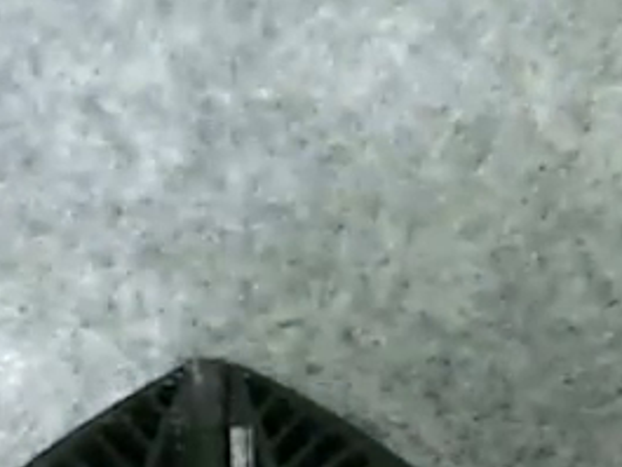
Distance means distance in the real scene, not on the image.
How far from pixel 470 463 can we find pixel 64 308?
48 mm

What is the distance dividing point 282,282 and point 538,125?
3.1 centimetres

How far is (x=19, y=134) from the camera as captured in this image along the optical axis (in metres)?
0.104

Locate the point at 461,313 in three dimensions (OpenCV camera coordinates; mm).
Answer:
(16, 8, 114)

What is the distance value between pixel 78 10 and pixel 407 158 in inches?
1.40

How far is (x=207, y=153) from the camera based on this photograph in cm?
10.6

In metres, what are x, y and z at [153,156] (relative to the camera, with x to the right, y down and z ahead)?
(-0.016, -0.008, 0.106)

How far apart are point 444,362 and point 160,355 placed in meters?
0.030

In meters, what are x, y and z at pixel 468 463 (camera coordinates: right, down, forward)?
(0.017, 0.026, 0.120)

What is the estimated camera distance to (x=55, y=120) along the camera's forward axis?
0.340 ft

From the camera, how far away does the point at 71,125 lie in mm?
104

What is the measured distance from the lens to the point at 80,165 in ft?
0.345

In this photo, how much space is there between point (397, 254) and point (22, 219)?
3.9 cm

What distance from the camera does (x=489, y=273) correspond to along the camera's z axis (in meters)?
0.113

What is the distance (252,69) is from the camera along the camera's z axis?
0.341 feet

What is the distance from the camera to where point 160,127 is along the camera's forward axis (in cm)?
10.5

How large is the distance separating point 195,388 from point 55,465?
1.8 cm

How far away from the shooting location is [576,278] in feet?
0.375
